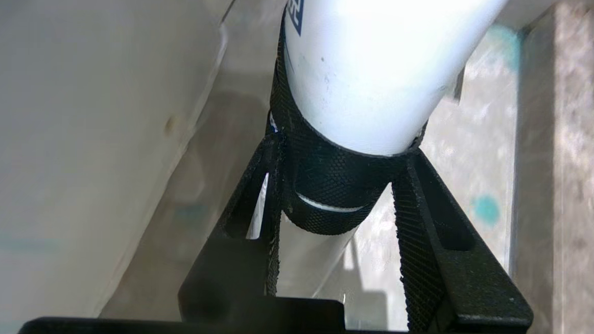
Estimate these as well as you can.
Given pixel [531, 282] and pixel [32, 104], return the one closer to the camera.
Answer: pixel [32, 104]
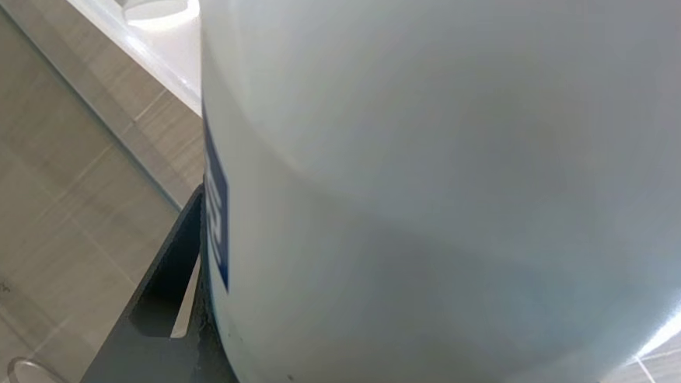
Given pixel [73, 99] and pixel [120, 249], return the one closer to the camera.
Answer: pixel [73, 99]
